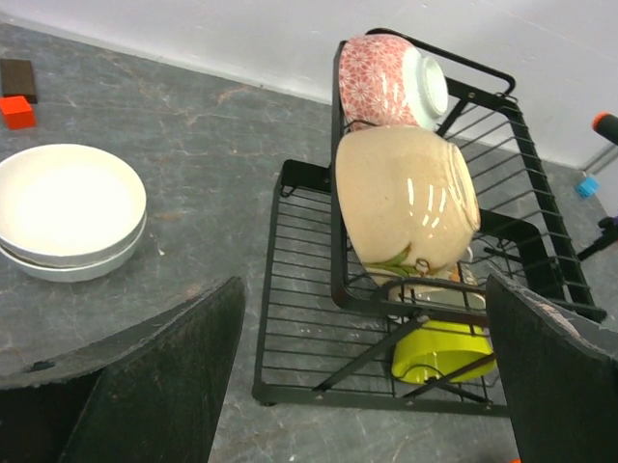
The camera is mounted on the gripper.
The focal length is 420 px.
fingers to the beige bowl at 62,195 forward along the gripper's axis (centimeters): 17.1
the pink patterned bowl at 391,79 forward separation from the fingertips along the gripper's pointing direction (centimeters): 20.9
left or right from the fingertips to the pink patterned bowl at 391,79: right
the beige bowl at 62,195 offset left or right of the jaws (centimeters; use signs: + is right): -25.9
